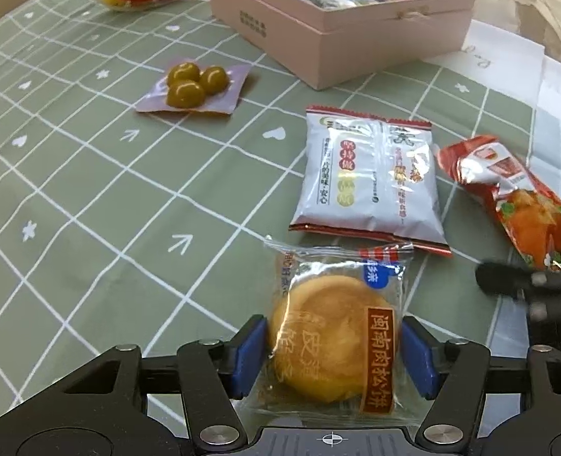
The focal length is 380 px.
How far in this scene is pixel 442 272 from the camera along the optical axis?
0.626ft

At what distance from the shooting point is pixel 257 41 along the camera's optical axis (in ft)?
1.050

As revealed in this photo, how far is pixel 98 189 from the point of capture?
0.225m

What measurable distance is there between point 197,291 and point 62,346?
3.13 inches

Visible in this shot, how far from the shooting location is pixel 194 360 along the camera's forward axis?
9.0cm

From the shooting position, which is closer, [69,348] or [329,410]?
[329,410]

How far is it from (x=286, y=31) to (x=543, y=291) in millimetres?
257

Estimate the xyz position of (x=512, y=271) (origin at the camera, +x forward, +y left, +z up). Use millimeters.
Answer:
(160, -113, -22)

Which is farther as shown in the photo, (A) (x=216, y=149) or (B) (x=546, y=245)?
(A) (x=216, y=149)

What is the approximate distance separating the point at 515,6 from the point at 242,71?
482mm

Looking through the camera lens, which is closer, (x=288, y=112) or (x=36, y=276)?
(x=36, y=276)

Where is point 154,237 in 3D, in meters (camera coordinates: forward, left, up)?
(0.203, 0.070, -0.005)

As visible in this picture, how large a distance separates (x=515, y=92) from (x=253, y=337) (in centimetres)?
33.5

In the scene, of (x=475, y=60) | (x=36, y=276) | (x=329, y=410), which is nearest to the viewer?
(x=329, y=410)

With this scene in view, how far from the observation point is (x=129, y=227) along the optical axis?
8.16 inches

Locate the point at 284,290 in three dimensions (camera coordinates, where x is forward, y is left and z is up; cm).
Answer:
(15.5, -0.1, -2.6)

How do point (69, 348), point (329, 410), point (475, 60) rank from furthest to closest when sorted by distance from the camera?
1. point (475, 60)
2. point (69, 348)
3. point (329, 410)

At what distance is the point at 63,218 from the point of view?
0.696 ft

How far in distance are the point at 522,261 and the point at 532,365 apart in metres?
0.145

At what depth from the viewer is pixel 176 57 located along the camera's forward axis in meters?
0.320

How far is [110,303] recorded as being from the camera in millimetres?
180

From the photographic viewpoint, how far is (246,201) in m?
0.217

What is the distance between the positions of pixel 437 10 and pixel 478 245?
0.733 feet
